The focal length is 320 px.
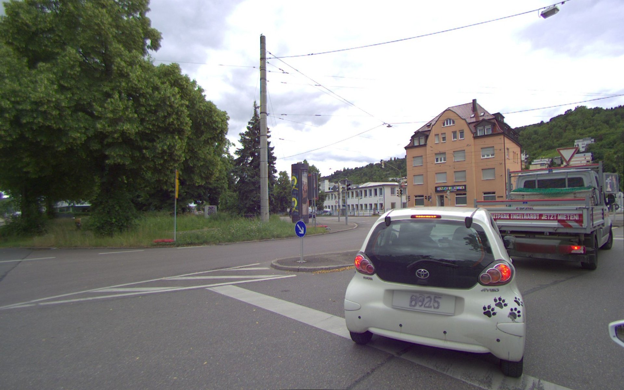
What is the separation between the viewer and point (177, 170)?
1779 cm

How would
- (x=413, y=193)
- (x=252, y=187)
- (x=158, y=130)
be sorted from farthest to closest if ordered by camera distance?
(x=413, y=193)
(x=252, y=187)
(x=158, y=130)

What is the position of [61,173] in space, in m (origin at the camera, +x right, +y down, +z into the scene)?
(-17.60, -1.60, 22.25)

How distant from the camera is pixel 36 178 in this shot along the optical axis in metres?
21.4

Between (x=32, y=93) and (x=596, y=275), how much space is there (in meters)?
18.2

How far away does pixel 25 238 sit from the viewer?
18.9 m

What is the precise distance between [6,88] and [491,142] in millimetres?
53085

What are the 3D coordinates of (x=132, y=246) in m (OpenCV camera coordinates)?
(-8.02, 2.08, 14.07)

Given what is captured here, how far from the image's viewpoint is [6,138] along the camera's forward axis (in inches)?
498

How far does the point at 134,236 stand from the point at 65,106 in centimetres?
634

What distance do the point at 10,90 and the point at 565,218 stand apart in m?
18.7

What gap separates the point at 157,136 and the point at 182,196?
20.7 metres

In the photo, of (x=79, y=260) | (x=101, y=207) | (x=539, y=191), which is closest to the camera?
(x=539, y=191)

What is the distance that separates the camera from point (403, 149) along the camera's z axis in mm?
57747

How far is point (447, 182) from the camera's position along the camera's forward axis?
52530 millimetres

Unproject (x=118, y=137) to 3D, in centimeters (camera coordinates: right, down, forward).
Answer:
(-871, -255, 1426)

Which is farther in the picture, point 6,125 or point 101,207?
point 101,207

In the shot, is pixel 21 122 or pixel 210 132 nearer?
pixel 21 122

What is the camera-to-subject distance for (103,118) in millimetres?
13830

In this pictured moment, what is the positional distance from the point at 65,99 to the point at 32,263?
836 cm

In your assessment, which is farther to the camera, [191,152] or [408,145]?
[408,145]

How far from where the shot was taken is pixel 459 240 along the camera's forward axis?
9.72ft

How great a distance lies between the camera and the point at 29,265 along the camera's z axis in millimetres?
8626
